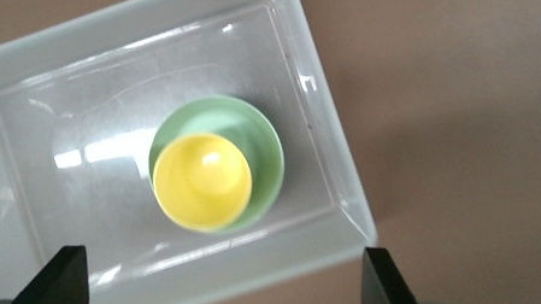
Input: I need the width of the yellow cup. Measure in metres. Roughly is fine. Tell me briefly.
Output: Roughly 0.08 metres.
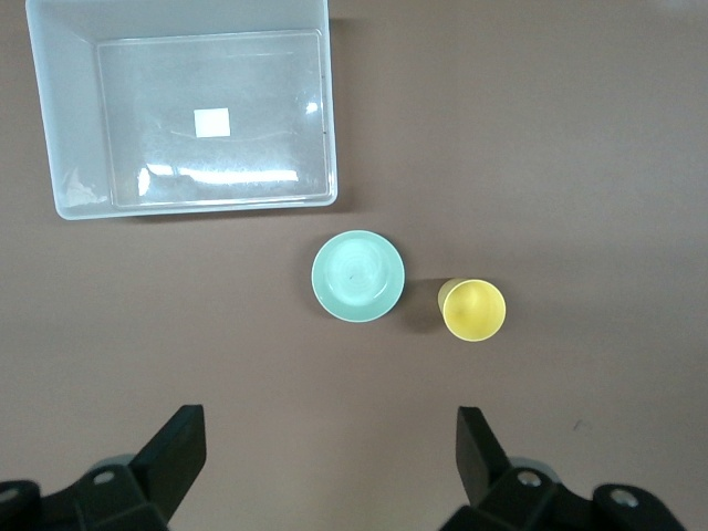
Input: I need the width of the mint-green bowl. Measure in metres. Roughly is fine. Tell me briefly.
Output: Roughly 0.12 metres.
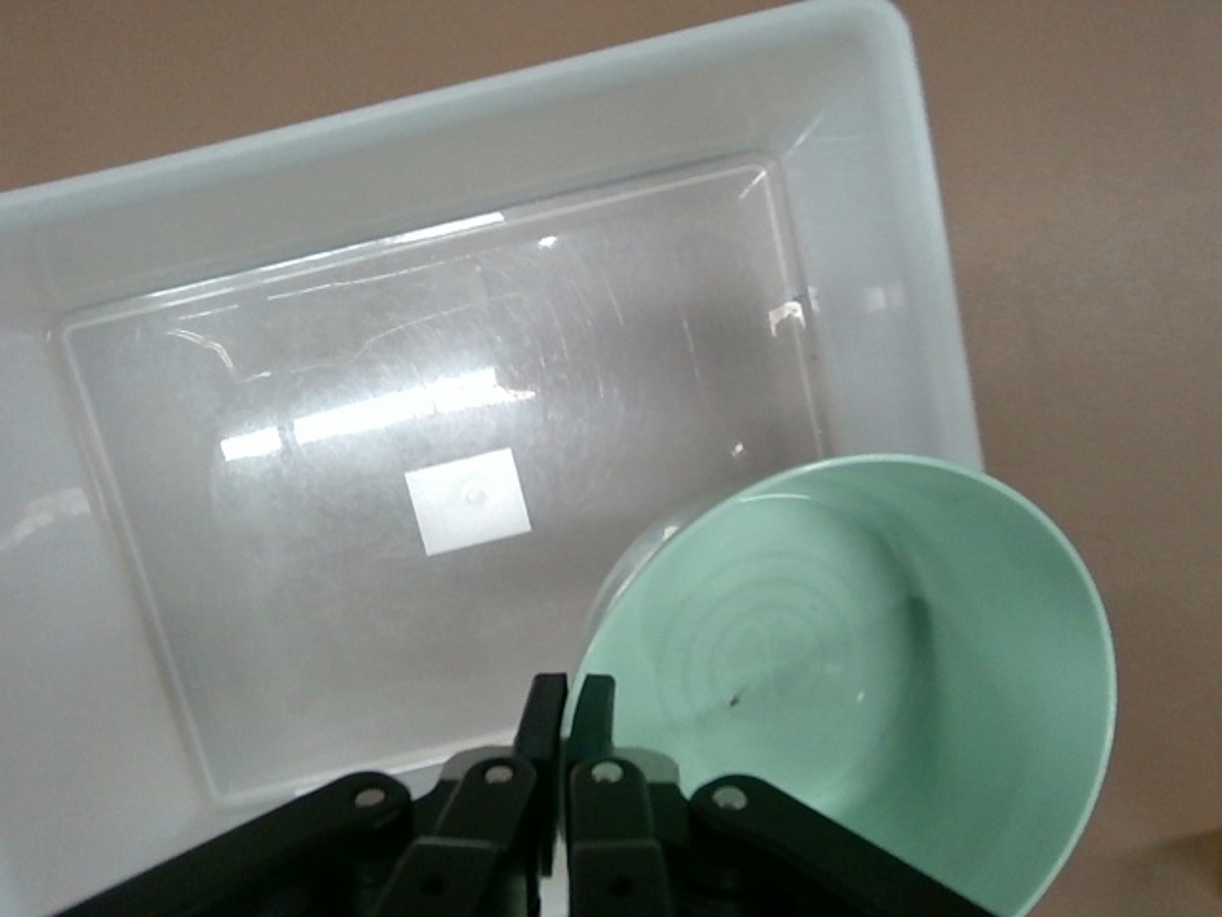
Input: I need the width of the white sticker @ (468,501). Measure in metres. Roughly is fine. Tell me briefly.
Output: Roughly 0.04 metres.
